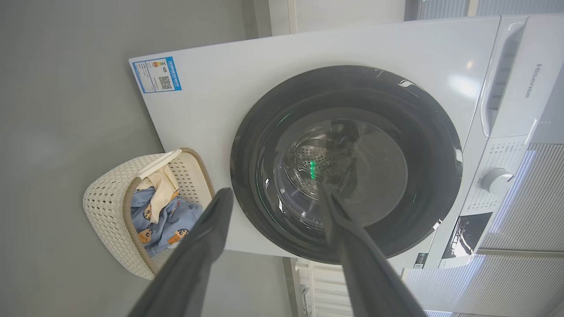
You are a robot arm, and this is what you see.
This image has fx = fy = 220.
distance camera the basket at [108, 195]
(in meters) The basket at [108, 195] sits about 0.360 m away.
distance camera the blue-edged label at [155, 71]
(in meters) The blue-edged label at [155, 71] sits about 0.457 m away.
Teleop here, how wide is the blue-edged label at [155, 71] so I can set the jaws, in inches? That'd be about 2.6 in.
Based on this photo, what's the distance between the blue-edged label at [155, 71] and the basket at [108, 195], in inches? About 10.4 in apart.
